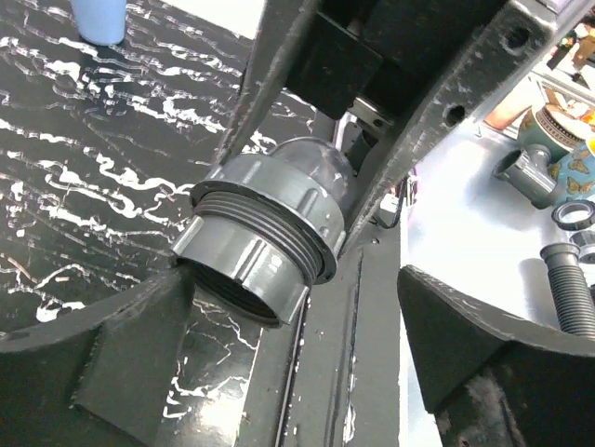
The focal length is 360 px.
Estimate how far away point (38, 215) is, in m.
0.365
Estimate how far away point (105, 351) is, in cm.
8.4
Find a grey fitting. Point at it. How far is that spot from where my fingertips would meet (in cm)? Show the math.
Where the fingertips would meet: pixel (294, 274), depth ~ 14.9 cm
Grey fitting: pixel (523, 168), depth ~ 64.9 cm
Forward = object depth - fingertip depth = 64.9 - 14.9 = 50.0 cm
Right of the fingertips ~ 40.9 cm
Down from the fingertips ~ -12.6 cm
Distance = sqrt(forward**2 + right**2 + down**2) = sqrt(50.0**2 + 40.9**2 + (-12.6)**2) = 65.8 cm
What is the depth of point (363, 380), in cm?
38.3
